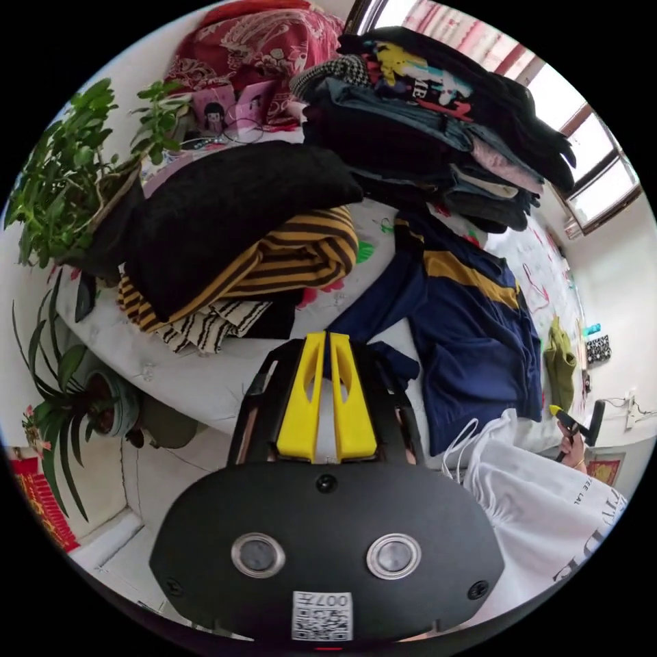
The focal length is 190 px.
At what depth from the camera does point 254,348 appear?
0.910ft

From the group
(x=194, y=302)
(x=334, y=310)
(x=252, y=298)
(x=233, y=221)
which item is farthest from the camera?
(x=334, y=310)

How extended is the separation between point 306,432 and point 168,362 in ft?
1.000

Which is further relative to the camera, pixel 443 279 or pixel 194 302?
pixel 443 279

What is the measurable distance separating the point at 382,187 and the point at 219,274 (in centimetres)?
44.7

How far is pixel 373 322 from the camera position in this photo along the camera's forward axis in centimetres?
31.0

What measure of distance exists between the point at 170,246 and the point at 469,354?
51.1cm

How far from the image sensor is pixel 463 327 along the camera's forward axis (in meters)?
0.360

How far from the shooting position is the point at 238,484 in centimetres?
4.3

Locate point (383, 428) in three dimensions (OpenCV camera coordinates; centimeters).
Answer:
(2.0, 3.6, 6.6)

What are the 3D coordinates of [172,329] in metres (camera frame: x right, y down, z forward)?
(-0.232, -0.005, 0.227)

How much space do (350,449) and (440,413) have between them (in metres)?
0.329

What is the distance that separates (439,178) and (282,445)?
582 mm

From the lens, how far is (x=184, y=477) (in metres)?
0.766

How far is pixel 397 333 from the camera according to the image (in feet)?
1.086

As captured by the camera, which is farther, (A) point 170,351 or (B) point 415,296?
(B) point 415,296

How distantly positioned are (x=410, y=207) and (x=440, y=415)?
1.614ft

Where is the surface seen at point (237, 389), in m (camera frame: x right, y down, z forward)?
(-0.136, 0.083, 0.256)

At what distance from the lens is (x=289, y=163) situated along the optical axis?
11.4cm

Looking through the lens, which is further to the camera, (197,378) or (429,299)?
(429,299)

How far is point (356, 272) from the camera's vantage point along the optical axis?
1.123 feet

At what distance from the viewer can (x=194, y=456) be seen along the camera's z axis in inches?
32.58

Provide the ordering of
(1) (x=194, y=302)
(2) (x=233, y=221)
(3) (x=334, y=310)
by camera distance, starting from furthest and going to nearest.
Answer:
(3) (x=334, y=310)
(1) (x=194, y=302)
(2) (x=233, y=221)
